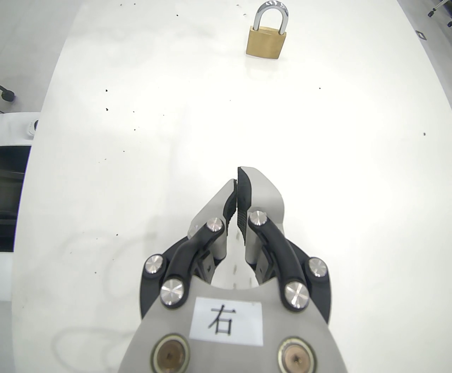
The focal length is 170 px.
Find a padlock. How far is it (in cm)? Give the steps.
Position in the image: (266, 42)
Edge pixels: (252, 25), (285, 32)
Apparent span = √((285 - 252)² + (32 - 25)²) = 34 px
Actual span ≈ 4.0 cm
Depth = focal length · actual span / apparent span = 170 · 4.0 / 34 = 20.0 cm
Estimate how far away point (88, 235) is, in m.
0.157
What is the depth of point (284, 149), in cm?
18.6
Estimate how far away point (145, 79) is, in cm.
20.4
